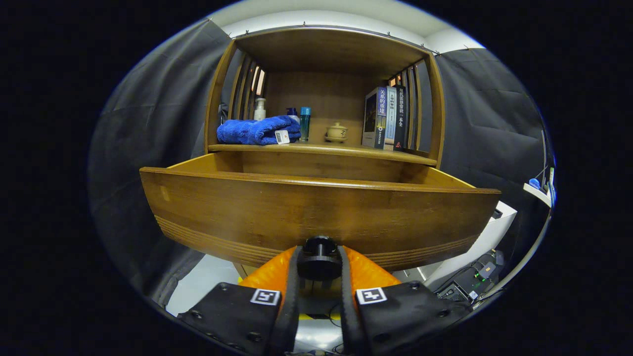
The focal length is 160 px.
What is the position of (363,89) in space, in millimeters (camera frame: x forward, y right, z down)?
(554, 181, -459)

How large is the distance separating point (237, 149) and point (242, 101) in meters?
0.24

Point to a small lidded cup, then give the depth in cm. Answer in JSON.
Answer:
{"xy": [337, 132], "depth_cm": 54.2}

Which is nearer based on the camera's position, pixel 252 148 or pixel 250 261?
pixel 250 261

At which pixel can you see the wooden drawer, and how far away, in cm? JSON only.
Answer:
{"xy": [316, 207], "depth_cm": 14.2}

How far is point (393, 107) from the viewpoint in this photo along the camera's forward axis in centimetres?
41.6

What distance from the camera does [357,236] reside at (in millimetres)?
150

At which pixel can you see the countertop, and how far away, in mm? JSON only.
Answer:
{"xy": [346, 151], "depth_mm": 310}

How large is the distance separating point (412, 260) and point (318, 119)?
0.62 meters

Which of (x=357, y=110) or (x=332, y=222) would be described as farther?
(x=357, y=110)

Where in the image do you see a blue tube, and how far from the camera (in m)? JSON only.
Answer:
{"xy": [305, 123], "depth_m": 0.544}

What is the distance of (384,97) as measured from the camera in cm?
40.5

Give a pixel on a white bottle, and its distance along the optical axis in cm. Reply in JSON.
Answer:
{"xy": [259, 109], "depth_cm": 49.9}

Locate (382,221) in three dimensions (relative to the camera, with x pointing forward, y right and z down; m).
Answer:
(0.144, 0.060, 0.040)

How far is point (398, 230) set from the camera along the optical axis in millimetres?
147

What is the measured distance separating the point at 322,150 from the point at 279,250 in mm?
225

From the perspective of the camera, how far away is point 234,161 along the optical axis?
39.1 centimetres

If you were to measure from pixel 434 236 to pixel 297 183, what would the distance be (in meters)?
0.17

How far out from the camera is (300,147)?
0.31 meters

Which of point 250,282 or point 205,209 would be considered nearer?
point 250,282

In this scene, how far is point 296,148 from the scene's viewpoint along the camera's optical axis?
1.011 ft

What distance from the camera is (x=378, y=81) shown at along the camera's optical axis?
1.745 feet

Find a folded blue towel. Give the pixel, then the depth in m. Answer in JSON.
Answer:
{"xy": [257, 131], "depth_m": 0.275}
